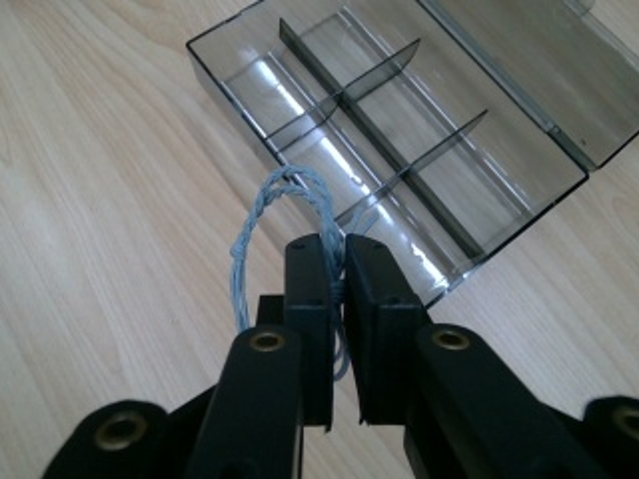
Input: How far do you reckon point x=508, y=272 is from point x=428, y=184?
A. 14.7 cm
B. 3.2 cm
C. 1.5 cm
D. 6.8 cm
Output: D
Input: Depth reading at point x=472, y=438?
A. 5.3 cm
B. 2.6 cm
Output: A
Input: Point x=16, y=246 or point x=544, y=458, farther from camera?
A. point x=16, y=246
B. point x=544, y=458
Output: A
